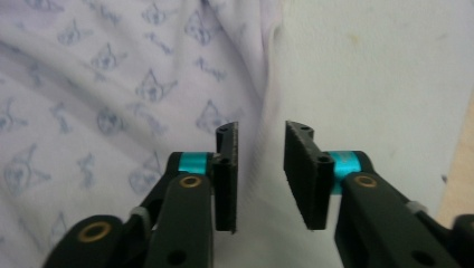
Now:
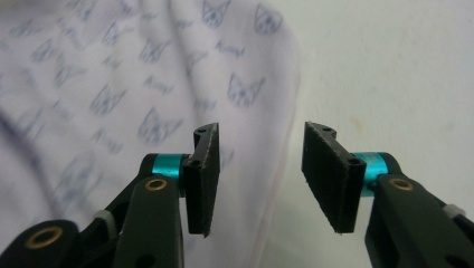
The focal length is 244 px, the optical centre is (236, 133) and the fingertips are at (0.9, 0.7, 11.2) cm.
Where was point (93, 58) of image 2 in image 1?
[92, 12]
